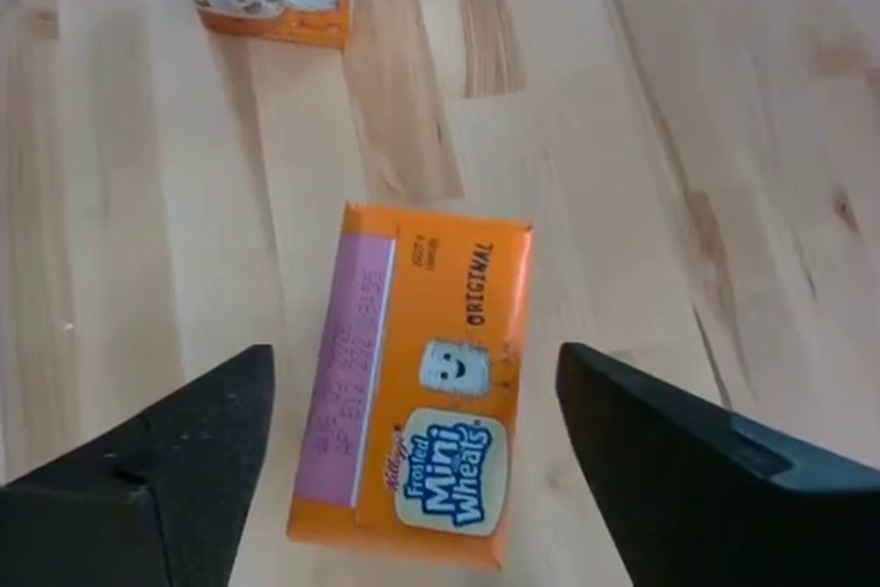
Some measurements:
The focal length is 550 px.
Q: What is the fingertip distance to the upright orange box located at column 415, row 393? Roughly is fine. Say it as you would aloud.
A: five millimetres
